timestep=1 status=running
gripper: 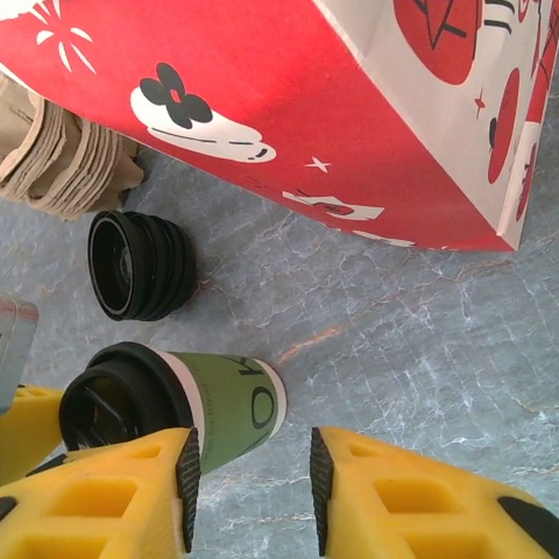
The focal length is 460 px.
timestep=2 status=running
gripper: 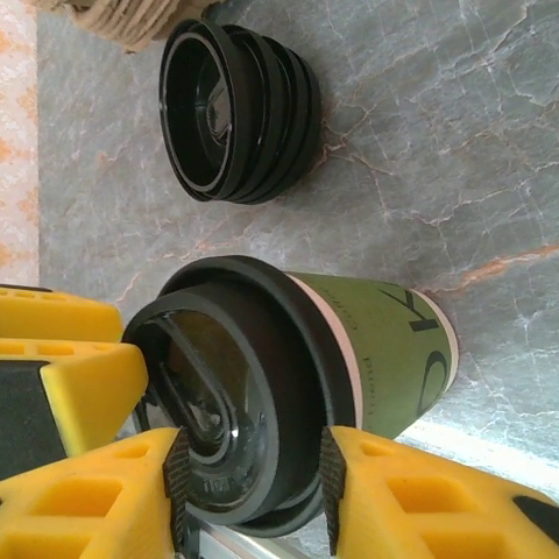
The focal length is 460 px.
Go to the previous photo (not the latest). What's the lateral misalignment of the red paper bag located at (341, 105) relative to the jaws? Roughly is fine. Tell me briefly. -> Looks like 2 centimeters right.
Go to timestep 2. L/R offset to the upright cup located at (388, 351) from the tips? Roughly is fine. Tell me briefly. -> Looks like 4 centimeters right.
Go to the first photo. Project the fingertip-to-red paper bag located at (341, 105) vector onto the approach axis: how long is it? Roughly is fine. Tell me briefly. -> About 3 centimeters.
